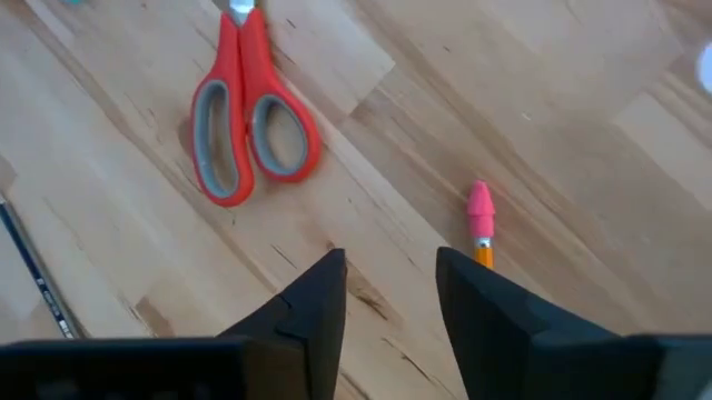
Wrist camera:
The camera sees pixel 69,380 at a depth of 0.036 metres.
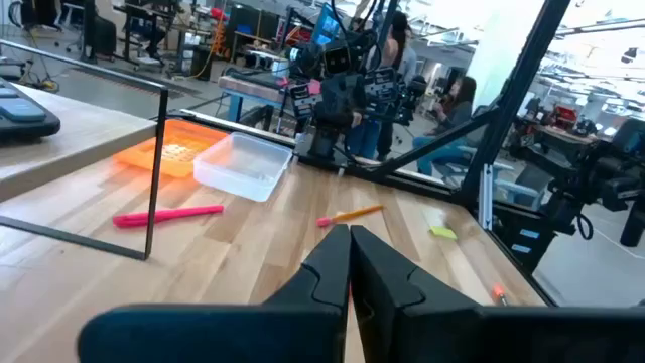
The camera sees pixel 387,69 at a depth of 0.553 metres.
